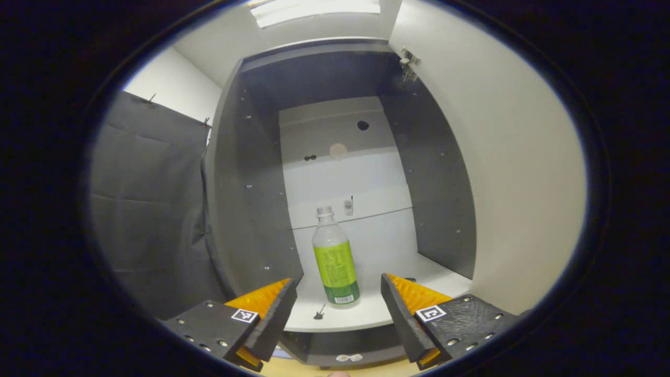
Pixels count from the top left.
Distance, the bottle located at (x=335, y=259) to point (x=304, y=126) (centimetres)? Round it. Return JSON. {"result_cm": 47}
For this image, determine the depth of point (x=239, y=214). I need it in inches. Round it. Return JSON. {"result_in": 9}
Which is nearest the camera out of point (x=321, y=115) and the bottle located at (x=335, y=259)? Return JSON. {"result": "bottle located at (x=335, y=259)"}
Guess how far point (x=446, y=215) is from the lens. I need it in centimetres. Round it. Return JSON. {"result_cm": 29}
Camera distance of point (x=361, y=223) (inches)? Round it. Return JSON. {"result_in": 18}
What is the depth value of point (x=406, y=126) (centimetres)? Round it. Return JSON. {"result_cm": 40}
